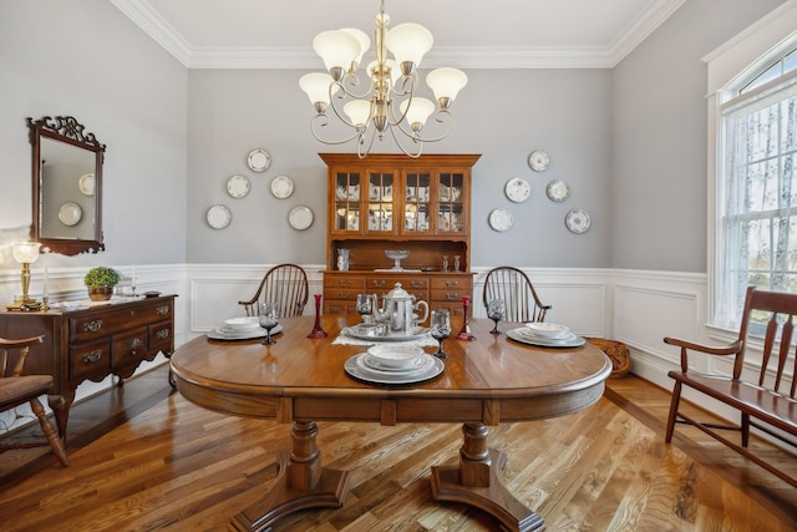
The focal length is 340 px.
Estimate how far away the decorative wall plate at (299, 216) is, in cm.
369.7
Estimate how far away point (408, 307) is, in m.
1.554
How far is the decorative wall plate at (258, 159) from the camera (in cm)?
369.3
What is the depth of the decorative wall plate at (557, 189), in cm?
365.6
